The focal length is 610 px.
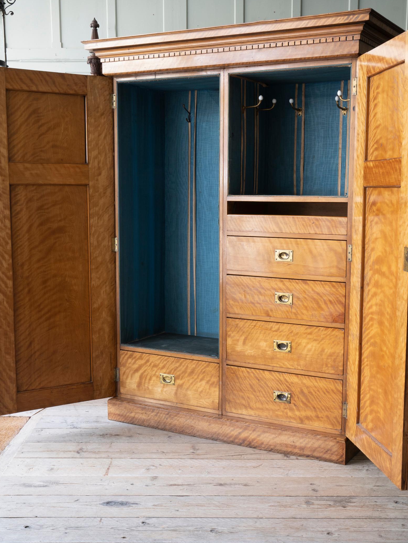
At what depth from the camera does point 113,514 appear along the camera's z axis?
248 cm

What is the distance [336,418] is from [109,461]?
1.13 meters

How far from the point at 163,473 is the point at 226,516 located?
1.58 feet

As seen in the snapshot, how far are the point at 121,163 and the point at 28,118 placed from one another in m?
0.57

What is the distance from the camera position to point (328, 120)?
3.42 m

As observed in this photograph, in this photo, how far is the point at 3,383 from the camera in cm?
309

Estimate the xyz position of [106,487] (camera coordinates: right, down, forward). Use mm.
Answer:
(-438, 972, 2702)

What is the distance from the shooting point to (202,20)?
4697 millimetres

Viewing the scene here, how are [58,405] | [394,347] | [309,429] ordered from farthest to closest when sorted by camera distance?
[58,405] > [309,429] > [394,347]

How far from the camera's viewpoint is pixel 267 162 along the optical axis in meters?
3.64

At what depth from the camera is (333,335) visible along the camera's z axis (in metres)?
2.90

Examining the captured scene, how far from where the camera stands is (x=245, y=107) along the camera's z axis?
10.6 ft

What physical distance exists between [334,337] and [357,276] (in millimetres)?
350

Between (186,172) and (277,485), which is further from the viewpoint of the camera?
(186,172)

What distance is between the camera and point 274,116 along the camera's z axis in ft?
11.8

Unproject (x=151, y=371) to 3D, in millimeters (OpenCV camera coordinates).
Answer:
(-297, 565, 3405)

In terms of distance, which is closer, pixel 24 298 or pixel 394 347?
pixel 394 347

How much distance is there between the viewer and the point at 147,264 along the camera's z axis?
3.77m

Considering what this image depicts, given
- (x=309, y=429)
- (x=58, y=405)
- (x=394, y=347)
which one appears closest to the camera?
(x=394, y=347)

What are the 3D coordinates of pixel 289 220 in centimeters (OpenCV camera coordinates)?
(42, -25, 297)

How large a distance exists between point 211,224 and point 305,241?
96 centimetres

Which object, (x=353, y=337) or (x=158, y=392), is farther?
(x=158, y=392)

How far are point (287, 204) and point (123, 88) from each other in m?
1.15
